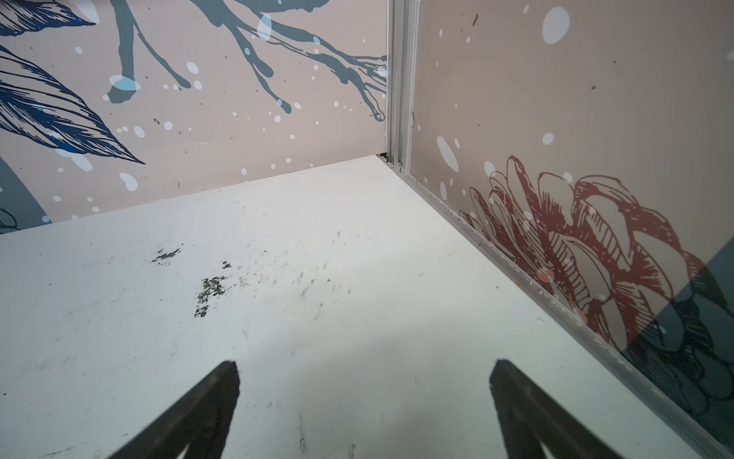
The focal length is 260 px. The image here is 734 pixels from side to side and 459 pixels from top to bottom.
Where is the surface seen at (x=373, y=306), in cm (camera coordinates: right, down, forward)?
(0.8, 7.0, 24.2)

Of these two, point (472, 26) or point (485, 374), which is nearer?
point (485, 374)

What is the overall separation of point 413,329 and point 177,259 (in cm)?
27.3

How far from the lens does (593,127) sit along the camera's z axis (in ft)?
0.668

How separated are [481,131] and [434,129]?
0.355 feet

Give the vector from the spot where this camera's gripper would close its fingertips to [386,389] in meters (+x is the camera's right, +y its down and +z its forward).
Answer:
(0.015, 0.060, 0.092)

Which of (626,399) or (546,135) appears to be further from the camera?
(546,135)

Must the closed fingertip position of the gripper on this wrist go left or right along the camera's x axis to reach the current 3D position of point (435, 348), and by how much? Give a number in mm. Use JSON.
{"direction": "right", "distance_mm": 57}

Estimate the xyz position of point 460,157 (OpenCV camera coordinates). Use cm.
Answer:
(13.7, -9.4, 37.0)

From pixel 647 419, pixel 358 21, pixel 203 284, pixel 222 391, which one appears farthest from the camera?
pixel 358 21

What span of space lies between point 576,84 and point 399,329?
9.30 inches

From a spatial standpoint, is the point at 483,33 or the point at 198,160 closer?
the point at 483,33

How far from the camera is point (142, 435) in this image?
0.062m

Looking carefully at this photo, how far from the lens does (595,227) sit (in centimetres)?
22.5

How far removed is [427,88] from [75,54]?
469 millimetres

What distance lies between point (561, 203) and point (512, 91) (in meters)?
0.115

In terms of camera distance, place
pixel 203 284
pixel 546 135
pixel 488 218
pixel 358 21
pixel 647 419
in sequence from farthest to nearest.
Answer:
pixel 358 21 > pixel 488 218 > pixel 203 284 > pixel 546 135 > pixel 647 419

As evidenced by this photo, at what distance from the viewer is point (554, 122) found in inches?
9.10

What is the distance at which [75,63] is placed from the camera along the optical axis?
323 millimetres

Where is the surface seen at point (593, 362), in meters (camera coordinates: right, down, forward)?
(0.176, 0.097, 0.197)

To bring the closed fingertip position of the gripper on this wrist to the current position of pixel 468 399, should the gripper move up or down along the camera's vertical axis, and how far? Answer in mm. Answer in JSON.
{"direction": "down", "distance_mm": 63}

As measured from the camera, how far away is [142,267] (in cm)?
28.8

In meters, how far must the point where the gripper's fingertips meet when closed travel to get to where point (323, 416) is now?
0.111

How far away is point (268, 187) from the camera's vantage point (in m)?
0.419

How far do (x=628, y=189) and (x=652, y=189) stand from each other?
0.014 meters

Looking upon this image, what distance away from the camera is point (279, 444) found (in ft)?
0.541

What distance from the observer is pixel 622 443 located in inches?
6.31
